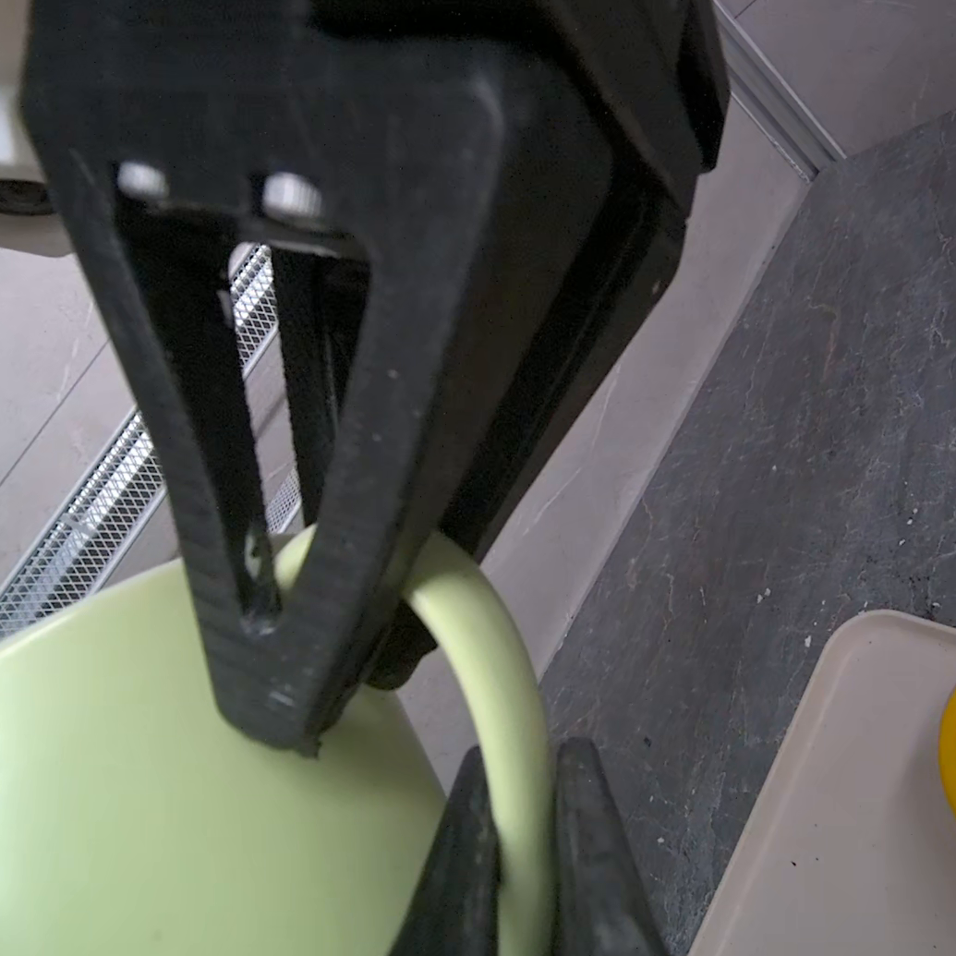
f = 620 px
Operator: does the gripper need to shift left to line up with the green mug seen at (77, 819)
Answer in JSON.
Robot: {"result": true}
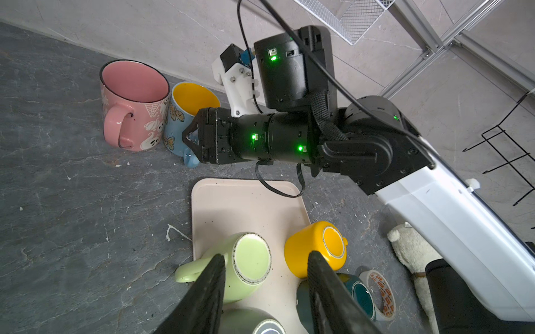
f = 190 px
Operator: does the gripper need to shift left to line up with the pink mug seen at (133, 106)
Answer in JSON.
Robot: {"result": true}
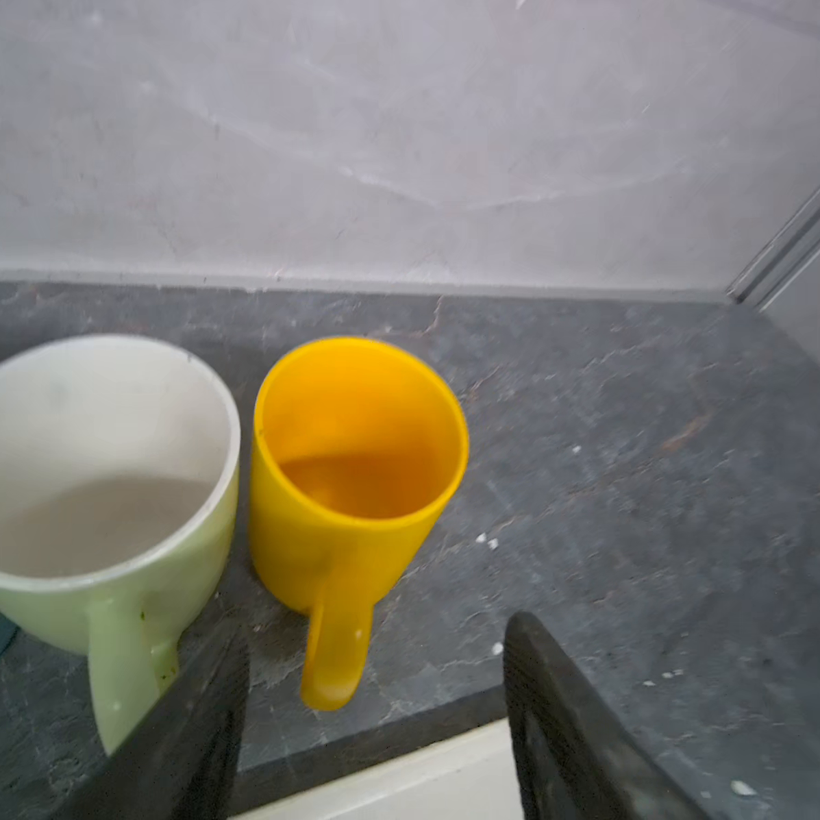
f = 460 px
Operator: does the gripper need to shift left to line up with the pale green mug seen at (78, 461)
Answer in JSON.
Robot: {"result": true}
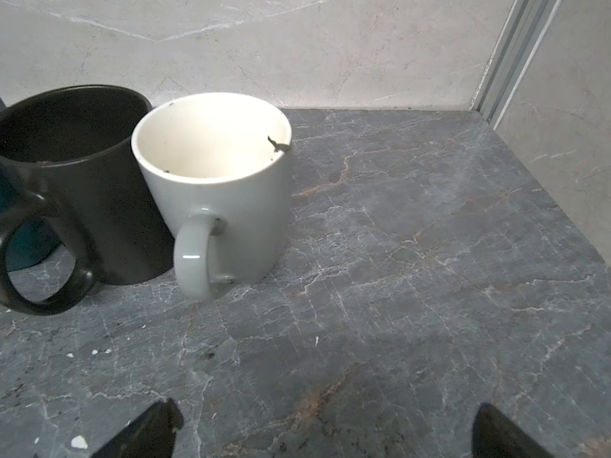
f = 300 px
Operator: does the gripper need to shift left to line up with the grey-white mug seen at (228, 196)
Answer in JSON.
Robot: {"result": true}
